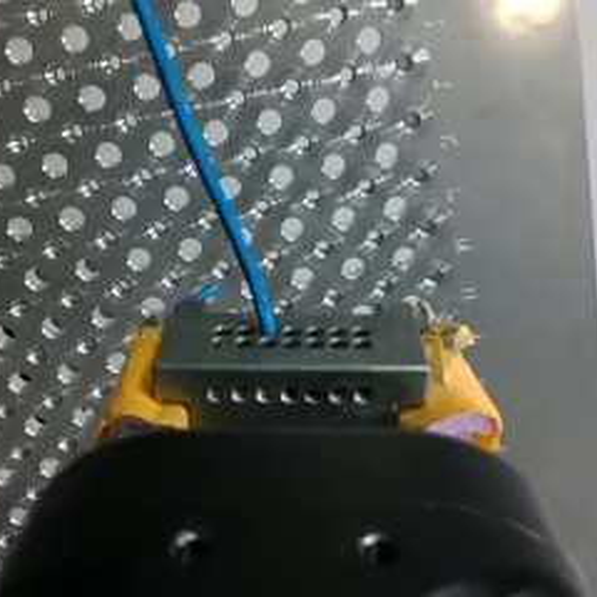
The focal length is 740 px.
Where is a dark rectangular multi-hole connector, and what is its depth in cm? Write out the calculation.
Position in the image: (332, 374)
Edge pixels: (158, 365), (426, 368)
Size in pixels = sqrt((426 - 158)**2 + (368 - 365)**2) = 268 px
True size ~ 4.2 cm
Depth = focal length * true size / size in pixels = 740 * 4.2 / 268 = 11.6 cm
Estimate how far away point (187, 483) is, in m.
0.081
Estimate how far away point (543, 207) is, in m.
0.284
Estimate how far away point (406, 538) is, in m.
0.074
